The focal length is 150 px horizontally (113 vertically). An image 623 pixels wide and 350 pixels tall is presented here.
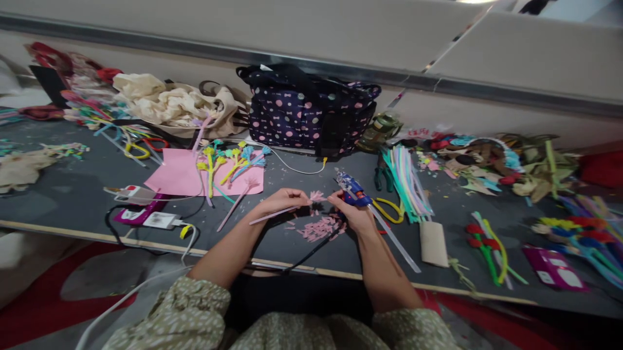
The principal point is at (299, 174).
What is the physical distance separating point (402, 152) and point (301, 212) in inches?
17.06

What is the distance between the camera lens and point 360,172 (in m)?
0.514

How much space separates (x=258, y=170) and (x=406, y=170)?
1.546 feet

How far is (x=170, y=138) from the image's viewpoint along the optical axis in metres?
0.527

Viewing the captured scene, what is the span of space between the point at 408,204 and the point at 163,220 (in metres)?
0.611

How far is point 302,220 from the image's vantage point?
1.278ft

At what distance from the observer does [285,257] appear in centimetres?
33.9

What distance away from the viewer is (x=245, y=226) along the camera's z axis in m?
0.311

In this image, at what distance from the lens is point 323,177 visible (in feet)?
1.573

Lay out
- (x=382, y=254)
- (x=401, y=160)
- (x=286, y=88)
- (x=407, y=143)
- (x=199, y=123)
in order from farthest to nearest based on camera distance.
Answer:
(x=407, y=143)
(x=401, y=160)
(x=199, y=123)
(x=286, y=88)
(x=382, y=254)

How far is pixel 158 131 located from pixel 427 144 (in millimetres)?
1015

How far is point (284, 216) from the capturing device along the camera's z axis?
0.392 m

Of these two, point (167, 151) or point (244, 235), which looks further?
point (167, 151)

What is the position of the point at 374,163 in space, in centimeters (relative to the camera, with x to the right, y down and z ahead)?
(26.5, -5.2, 54.1)

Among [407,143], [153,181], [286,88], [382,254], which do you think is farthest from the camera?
[407,143]

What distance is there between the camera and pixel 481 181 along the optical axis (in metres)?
0.538

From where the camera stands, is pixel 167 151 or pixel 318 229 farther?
pixel 167 151

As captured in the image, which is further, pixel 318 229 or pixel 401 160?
pixel 401 160

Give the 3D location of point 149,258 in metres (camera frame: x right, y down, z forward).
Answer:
(-0.883, 0.658, 0.911)

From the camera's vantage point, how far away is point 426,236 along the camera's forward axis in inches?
14.97

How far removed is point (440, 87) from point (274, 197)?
570mm

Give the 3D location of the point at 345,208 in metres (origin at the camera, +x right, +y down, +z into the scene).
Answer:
(0.092, 0.088, 0.309)

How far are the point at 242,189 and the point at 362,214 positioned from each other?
1.002 ft
